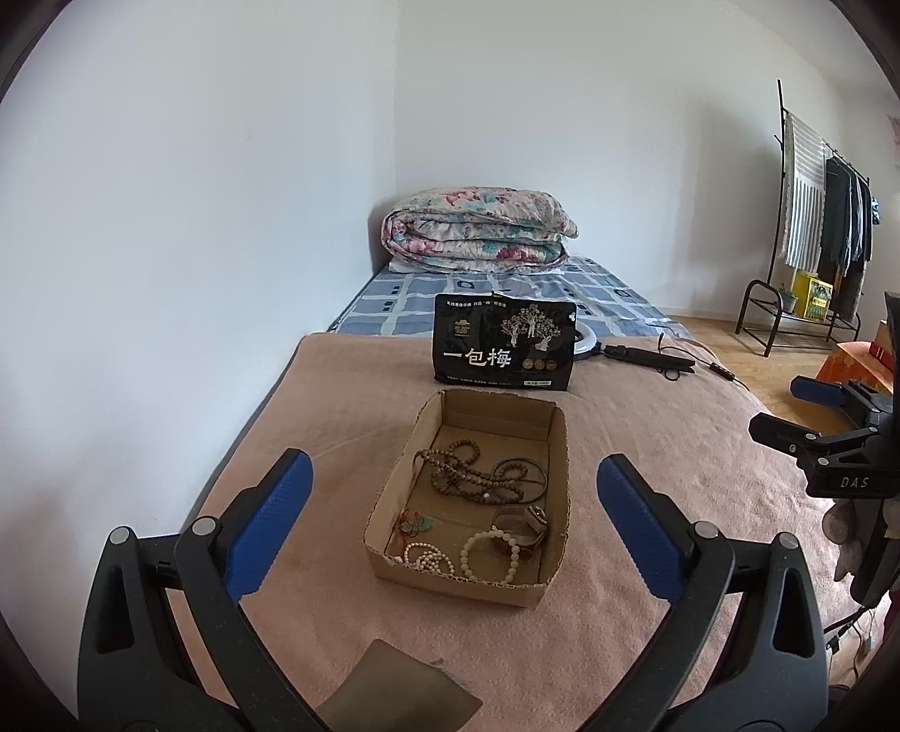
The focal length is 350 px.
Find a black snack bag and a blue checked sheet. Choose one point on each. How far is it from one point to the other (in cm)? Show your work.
Black snack bag: at (489, 339), depth ≈ 56.6 cm
Blue checked sheet: at (395, 303), depth ≈ 99.8 cm
Gap across the image ≈ 25.7 cm
Depth gap = 99.8 − 56.6 = 43.2 cm
Total distance = √(gap across the image² + depth gap²) = √(25.7² + 43.2²) = 50.3 cm
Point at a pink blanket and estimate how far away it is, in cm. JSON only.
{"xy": [345, 392], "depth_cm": 55.9}
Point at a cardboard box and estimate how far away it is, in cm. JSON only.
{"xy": [507, 425], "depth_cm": 46.4}
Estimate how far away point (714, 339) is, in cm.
156.9
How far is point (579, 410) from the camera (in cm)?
52.5
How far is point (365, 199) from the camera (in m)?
1.12
